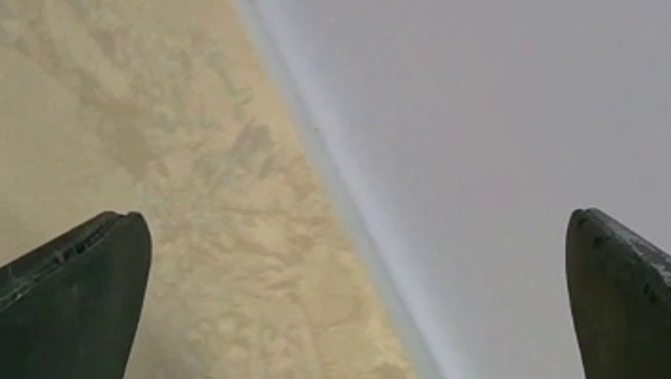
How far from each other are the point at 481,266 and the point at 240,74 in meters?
0.141

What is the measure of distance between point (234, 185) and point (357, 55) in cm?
8.2

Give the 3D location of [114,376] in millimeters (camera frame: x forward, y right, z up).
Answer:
(136, -35, -29)

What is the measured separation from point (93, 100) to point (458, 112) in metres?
0.148

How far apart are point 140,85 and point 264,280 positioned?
93mm

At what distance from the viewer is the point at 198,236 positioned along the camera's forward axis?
324 millimetres

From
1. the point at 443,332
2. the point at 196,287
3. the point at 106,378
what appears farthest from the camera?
the point at 443,332

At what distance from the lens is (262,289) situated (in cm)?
34.2

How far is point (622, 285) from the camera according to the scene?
0.114m

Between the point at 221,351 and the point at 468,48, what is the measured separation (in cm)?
15.4

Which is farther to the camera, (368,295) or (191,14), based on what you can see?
(368,295)

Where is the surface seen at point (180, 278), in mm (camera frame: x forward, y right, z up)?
(315, -58, -32)

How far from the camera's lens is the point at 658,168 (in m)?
0.301

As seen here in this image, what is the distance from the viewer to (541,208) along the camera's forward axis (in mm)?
343

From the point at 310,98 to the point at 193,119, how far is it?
0.076m

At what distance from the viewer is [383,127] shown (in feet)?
1.233

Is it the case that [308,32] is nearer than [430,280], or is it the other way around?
[308,32]

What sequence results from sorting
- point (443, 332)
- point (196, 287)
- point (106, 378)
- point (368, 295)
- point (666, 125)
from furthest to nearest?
point (443, 332), point (368, 295), point (196, 287), point (666, 125), point (106, 378)

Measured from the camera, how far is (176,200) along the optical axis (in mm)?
319

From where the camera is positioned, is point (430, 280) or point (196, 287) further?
point (430, 280)

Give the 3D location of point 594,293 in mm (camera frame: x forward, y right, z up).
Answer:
(130, 41, -16)

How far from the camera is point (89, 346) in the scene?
0.125m

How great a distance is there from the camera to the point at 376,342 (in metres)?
0.381
